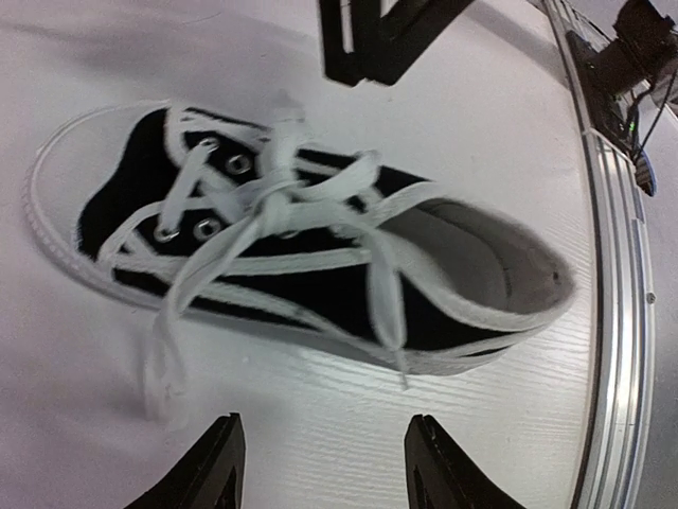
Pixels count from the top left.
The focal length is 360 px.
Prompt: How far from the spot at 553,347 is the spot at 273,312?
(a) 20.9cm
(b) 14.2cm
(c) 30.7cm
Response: (a)

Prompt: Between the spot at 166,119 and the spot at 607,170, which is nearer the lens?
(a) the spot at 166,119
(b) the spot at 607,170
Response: (a)

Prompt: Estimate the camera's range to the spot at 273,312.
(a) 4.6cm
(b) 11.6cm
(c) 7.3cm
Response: (b)

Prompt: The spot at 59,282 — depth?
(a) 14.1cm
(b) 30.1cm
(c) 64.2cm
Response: (a)

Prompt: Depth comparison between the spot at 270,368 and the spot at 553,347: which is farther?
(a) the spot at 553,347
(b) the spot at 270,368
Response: (a)

